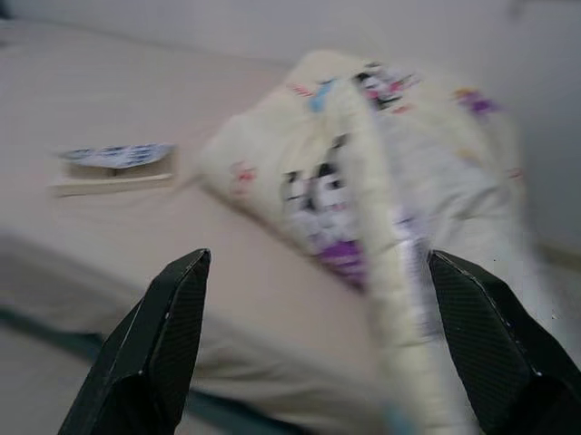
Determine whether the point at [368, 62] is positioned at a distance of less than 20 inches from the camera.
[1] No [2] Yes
[1]
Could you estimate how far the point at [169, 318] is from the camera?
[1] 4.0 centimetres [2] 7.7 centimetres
[2]
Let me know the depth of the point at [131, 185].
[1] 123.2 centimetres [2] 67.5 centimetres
[2]
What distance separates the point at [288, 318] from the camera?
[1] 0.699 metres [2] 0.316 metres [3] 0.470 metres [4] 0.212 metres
[3]
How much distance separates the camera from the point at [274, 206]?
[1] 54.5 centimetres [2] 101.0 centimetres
[1]
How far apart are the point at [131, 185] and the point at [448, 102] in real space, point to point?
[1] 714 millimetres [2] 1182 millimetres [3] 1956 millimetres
[1]
